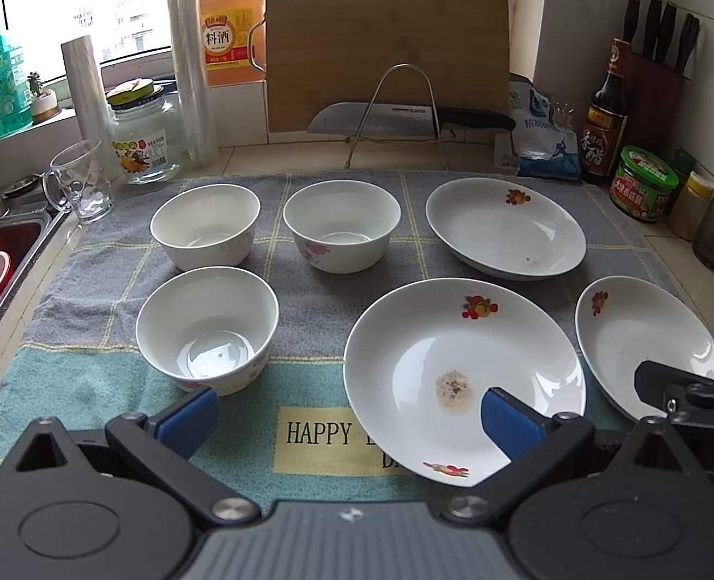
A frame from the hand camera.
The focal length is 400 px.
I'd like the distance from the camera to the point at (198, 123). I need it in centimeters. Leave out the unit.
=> 52.8
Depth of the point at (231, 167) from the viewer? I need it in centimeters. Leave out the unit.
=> 56.4
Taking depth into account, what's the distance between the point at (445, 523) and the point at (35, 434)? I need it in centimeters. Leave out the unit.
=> 9.3
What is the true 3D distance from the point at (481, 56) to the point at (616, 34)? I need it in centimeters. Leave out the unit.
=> 28.3
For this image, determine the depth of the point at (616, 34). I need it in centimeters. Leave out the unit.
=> 48.1
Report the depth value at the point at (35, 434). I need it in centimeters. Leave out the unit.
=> 6.9
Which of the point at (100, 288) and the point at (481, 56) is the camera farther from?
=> point at (481, 56)
